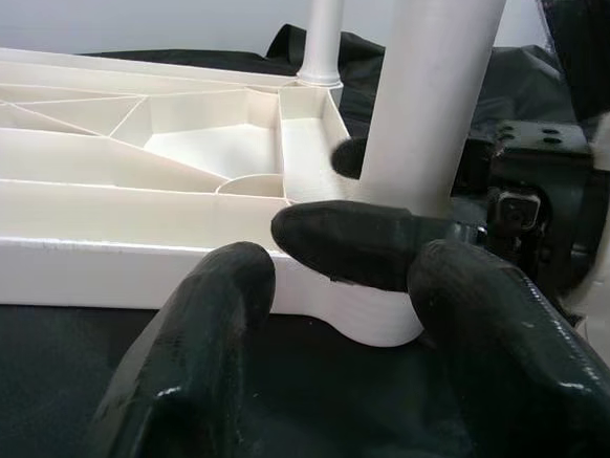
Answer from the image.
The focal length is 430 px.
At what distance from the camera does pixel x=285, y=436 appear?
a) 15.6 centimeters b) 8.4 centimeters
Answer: a
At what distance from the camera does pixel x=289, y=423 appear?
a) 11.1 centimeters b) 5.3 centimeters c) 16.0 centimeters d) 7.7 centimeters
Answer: c
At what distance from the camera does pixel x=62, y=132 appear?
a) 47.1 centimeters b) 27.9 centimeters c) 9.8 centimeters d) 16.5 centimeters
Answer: b
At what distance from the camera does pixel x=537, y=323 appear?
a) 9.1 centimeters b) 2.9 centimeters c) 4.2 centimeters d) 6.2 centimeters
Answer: d
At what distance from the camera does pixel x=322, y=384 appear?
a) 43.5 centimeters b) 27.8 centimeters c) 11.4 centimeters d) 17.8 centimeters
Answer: d
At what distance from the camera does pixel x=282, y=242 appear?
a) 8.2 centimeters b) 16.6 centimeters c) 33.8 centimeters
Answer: b
